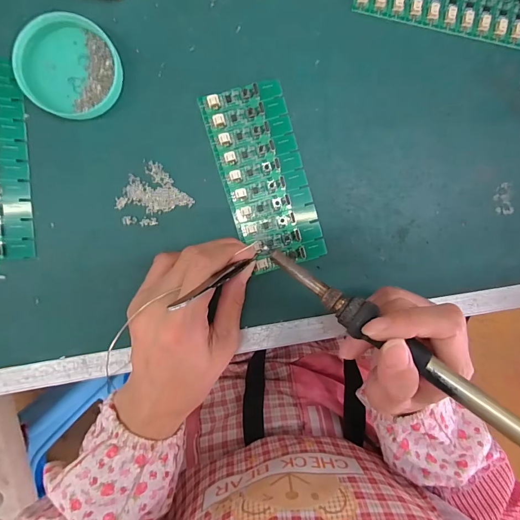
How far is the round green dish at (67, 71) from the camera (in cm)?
24.6
